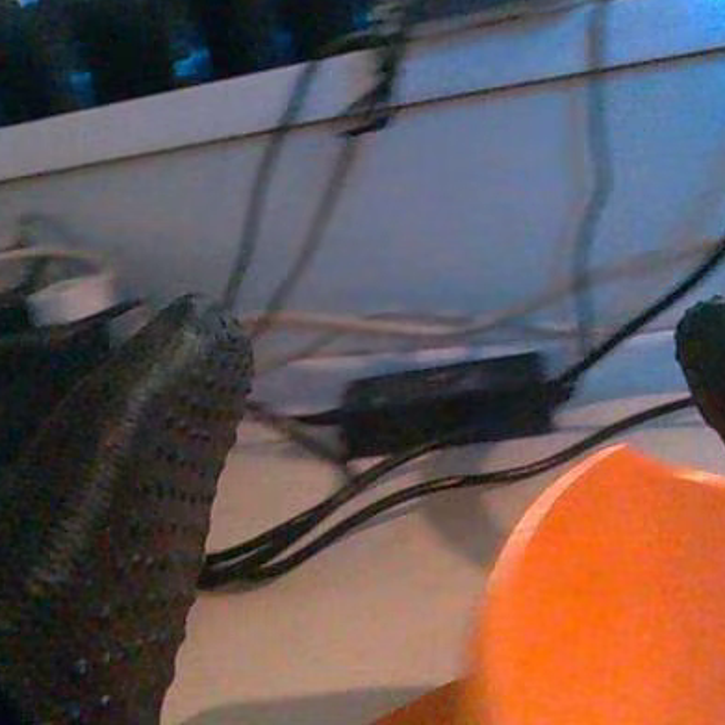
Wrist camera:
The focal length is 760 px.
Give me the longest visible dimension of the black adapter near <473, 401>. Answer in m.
About 0.134 m.

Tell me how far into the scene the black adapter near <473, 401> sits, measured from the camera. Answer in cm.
About 44.5 cm.

